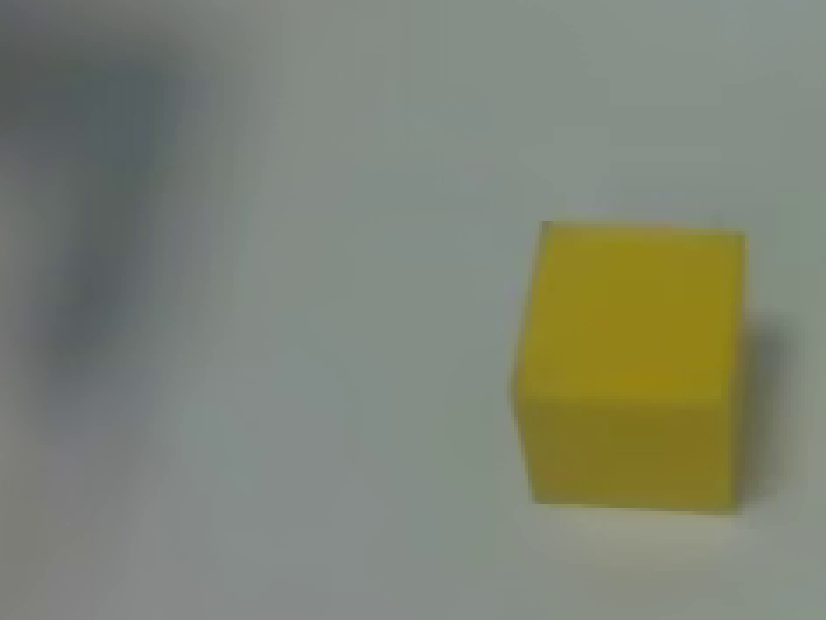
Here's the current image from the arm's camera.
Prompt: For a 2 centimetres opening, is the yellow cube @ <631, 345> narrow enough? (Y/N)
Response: N

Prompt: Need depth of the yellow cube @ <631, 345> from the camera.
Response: Depth: 38.5 centimetres.

